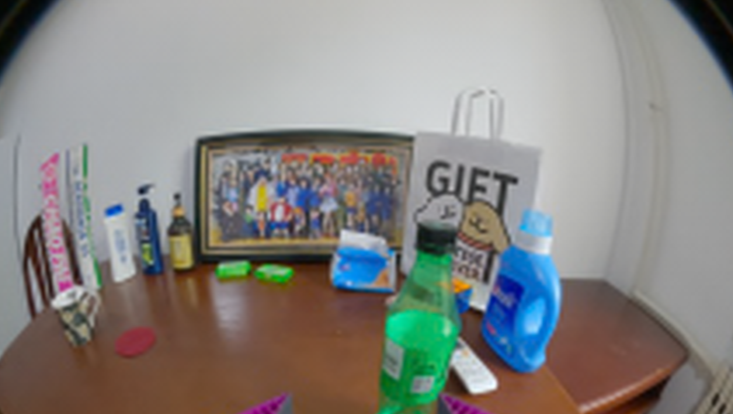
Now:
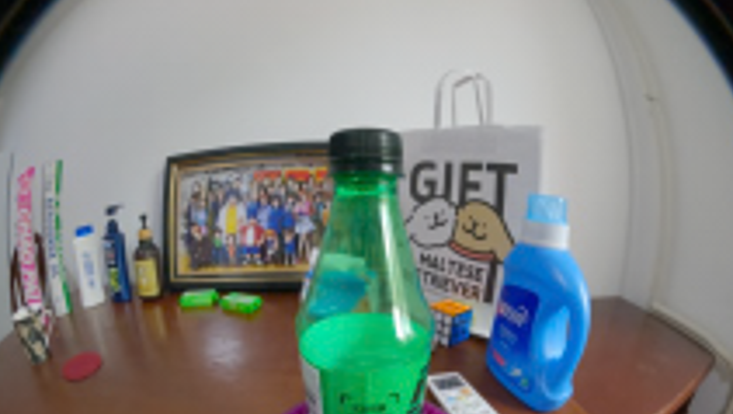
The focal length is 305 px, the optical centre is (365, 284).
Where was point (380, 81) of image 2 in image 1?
[400, 75]
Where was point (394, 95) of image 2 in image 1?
[412, 89]
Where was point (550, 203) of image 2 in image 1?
[539, 219]
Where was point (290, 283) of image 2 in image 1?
[316, 255]
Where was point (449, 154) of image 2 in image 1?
[462, 159]
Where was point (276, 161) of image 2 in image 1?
[302, 145]
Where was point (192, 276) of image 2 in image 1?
[223, 248]
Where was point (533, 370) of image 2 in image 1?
[516, 340]
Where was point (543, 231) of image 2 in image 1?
[532, 240]
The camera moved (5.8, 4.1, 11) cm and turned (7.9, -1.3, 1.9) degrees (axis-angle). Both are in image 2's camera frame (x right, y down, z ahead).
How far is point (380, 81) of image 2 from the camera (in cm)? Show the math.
In image 1: (400, 75)
Lens distortion: too large to triangulate
Depth by eye: about 67.1 cm
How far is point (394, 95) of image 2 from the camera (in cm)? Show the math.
In image 1: (412, 89)
Lens distortion: too large to triangulate
Depth by eye: about 68.6 cm
